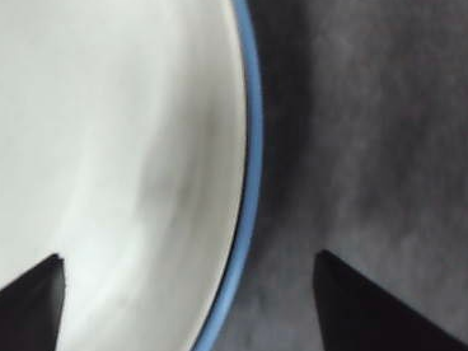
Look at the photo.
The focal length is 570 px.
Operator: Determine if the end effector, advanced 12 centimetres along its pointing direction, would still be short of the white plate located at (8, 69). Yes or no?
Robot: no
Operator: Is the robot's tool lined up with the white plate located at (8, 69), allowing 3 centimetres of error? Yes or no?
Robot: no
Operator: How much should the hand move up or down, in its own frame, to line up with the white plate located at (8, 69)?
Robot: 3.0 centimetres up
